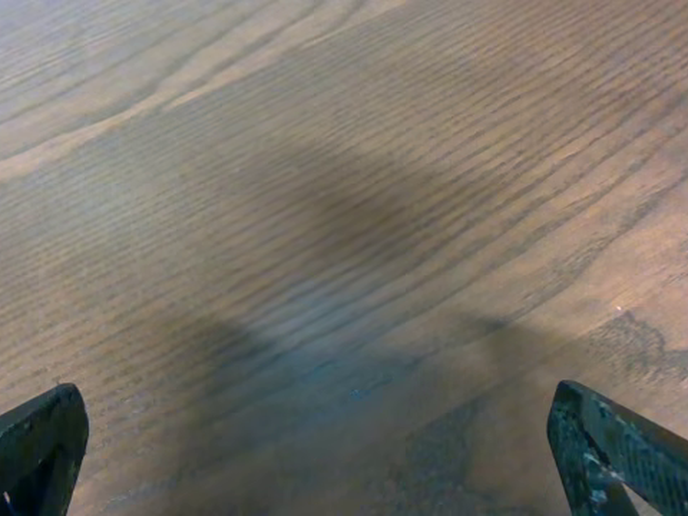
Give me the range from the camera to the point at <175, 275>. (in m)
~0.174 m.
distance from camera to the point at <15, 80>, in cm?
~24.8 cm.
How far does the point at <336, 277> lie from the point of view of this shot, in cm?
~16.8 cm.
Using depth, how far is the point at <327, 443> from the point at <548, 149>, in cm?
~13.8 cm.
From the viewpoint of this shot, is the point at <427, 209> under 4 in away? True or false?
False.
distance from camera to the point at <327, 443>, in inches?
~5.5 in.
